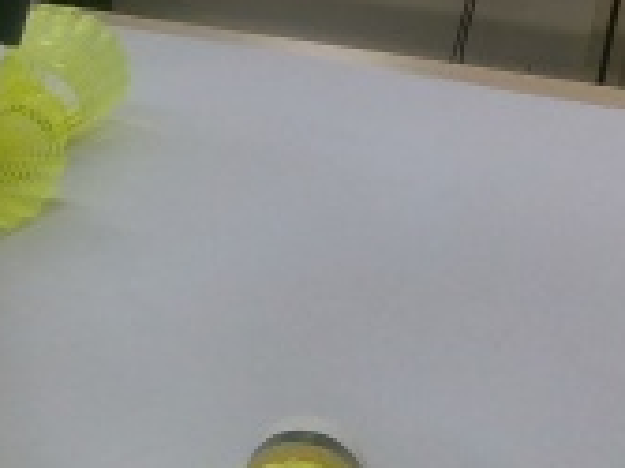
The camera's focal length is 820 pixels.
### How far is point (308, 320) from me, looking through this camera? A rough figure will do.
about 26 cm

### Order point (615, 406) and point (91, 121) by distance to the camera: which is closest?
point (615, 406)

### Looking at this photo, what's the depth of point (338, 151)? A rough figure will do.
about 38 cm

### What's the camera's distance to point (436, 28)? A rough figure will do.
about 159 cm

